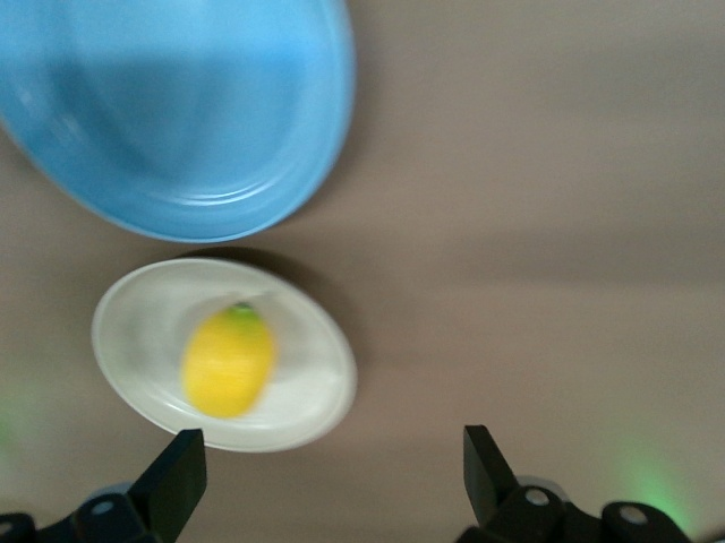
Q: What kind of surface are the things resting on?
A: A plain, smooth beige-grey surface
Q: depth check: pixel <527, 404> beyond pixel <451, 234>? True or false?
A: true
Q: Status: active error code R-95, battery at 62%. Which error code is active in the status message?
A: The active error code is R-95.
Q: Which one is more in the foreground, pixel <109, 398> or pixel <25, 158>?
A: pixel <25, 158>
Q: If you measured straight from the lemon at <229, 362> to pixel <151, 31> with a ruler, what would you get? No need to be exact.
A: roughly 21 centimeters
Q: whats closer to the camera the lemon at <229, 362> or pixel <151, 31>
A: pixel <151, 31>
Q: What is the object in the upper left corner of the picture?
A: A blue plate
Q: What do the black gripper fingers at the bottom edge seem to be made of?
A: Black plastic or metal
